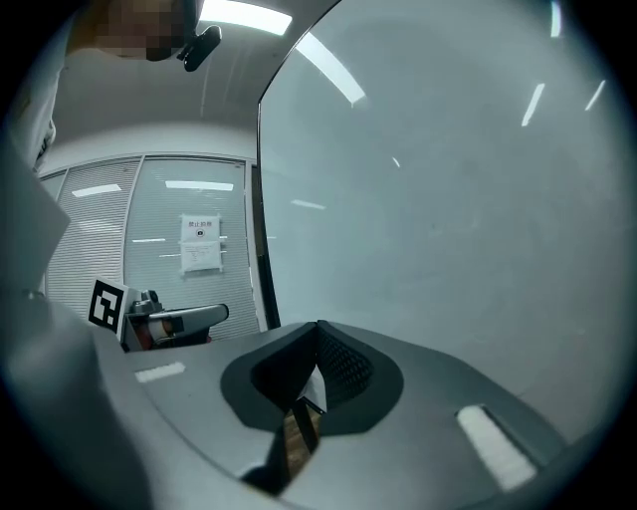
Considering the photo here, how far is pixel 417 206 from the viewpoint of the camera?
0.316 ft

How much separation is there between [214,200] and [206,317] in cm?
141.7

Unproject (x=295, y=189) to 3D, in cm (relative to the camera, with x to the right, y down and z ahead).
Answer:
(-3.6, -9.5, 21.5)

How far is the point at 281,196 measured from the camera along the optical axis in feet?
0.814

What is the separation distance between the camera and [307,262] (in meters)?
0.201

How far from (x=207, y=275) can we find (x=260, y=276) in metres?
1.044

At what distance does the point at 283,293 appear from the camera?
10.20 inches

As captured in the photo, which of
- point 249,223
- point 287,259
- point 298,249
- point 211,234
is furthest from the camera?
point 249,223

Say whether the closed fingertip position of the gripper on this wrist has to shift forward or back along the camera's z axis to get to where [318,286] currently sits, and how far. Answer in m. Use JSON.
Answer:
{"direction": "forward", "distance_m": 0.080}

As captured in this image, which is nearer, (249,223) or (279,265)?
(279,265)

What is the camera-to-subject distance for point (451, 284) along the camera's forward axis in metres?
0.081

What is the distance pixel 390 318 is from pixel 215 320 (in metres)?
0.188

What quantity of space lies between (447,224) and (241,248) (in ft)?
4.531

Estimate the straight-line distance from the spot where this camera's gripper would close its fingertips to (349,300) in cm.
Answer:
5.8

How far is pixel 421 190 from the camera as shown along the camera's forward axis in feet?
0.304

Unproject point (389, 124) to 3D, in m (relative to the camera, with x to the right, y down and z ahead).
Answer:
(0.063, -0.114, 0.102)

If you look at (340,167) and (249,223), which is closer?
(340,167)

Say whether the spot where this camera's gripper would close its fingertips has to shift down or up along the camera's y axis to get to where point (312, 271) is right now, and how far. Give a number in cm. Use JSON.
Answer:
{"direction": "up", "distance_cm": 2.9}

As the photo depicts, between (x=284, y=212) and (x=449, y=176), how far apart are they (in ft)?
0.726

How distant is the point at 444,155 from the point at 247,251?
138.5 centimetres

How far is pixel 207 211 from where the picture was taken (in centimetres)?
111.3

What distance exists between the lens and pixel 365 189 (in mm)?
128

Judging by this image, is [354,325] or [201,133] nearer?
[354,325]

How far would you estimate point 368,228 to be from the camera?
129 millimetres

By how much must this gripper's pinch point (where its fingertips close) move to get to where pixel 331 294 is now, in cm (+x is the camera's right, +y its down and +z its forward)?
(2.2, -0.5, 6.2)

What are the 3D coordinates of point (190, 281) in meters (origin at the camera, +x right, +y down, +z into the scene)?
(-0.983, 0.220, 0.939)

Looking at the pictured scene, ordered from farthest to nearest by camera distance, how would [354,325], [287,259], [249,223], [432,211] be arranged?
[249,223]
[287,259]
[354,325]
[432,211]
